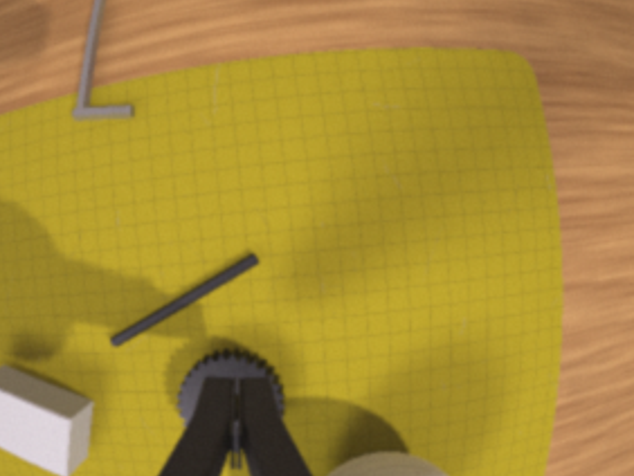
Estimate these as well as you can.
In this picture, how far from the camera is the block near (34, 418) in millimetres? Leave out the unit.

132

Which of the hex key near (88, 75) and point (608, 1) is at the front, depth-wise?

hex key near (88, 75)

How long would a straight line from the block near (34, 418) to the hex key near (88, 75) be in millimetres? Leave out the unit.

152

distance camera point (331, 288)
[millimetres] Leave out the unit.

164

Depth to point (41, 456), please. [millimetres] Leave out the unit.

132

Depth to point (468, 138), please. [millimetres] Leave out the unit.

168

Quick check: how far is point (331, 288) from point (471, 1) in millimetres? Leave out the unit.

151

